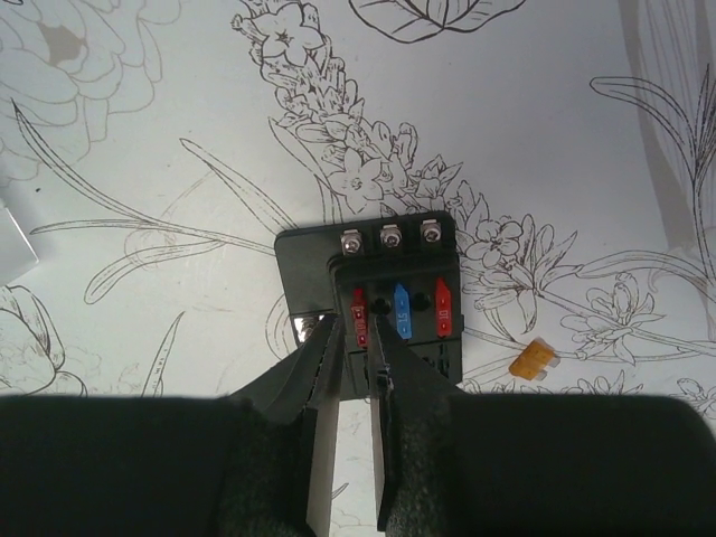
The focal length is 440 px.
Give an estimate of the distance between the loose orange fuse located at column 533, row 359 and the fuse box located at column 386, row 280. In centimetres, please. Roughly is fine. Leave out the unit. 9
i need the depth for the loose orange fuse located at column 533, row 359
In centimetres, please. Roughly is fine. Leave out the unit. 20
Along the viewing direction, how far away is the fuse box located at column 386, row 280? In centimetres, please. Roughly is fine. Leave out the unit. 16
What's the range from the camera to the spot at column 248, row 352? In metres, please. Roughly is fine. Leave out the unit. 0.20
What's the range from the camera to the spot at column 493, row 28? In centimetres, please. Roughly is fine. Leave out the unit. 14
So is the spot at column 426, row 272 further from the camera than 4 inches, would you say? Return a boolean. True
